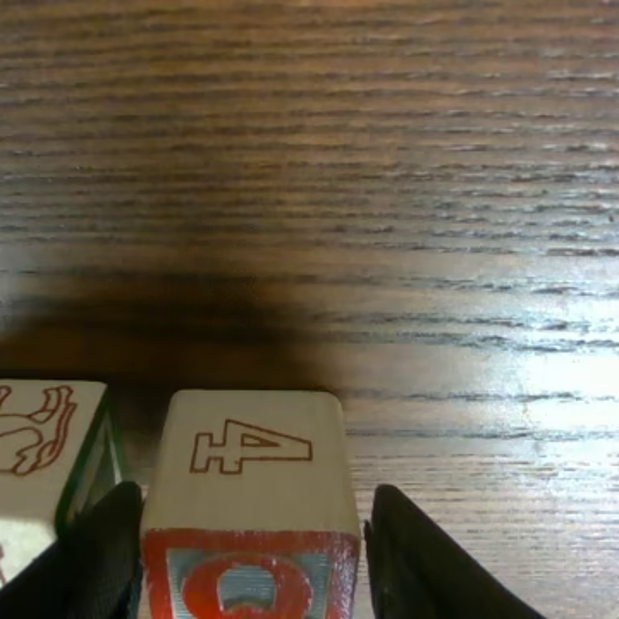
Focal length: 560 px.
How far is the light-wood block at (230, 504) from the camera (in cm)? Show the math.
True span: about 2.8 cm
Edge pixels: (147, 504), (355, 504)
Span in pixels = 355 - 147 = 208 px
Distance from the camera = focal length * true span / span in pixels = 560 * 2.8 / 208 = 7.5 cm
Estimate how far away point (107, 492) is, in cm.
9.5
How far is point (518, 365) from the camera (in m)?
0.097
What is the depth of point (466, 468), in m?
0.108
